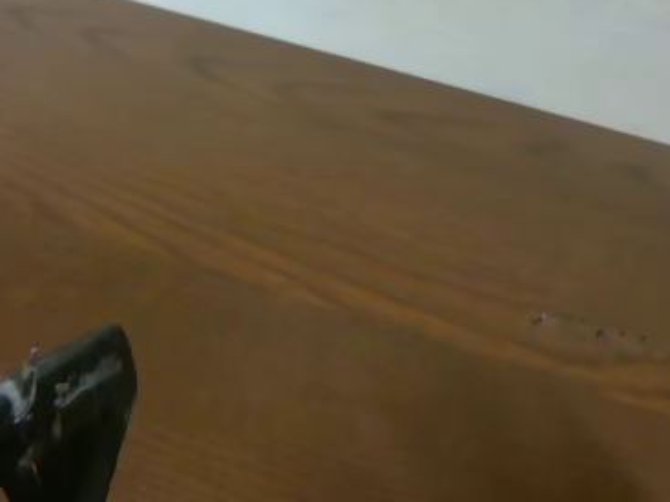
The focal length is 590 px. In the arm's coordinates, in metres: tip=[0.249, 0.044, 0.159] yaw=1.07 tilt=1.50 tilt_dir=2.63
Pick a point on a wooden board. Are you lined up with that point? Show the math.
Wooden board: at (125, 165)
Where the gripper would land if lowered straight down: below the picture
Error right in the picture: about -0.183 m
Error up in the picture: about 0.289 m
Picture right, in the arm's axes = (cos(yaw), sin(yaw)) = (cos(1.07), sin(1.07)) = (0.480, 0.877)
Picture up, in the arm's axes = (-sin(yaw), cos(yaw)) = (-0.877, 0.480)
Move = error right * picture right + error up * picture up = -0.183 * (0.480, 0.877) + 0.289 * (-0.877, 0.480) = (-0.341, -0.022) m
Goal = tip + move = (0.249, 0.044) + (-0.341, -0.022) = (-0.092, 0.022) m
Length of the move = sqrt((-0.341)^2 + (-0.022)^2) = 0.342 m
Lined up (within 0.02 m)? 0.342 >= 0.02, so no
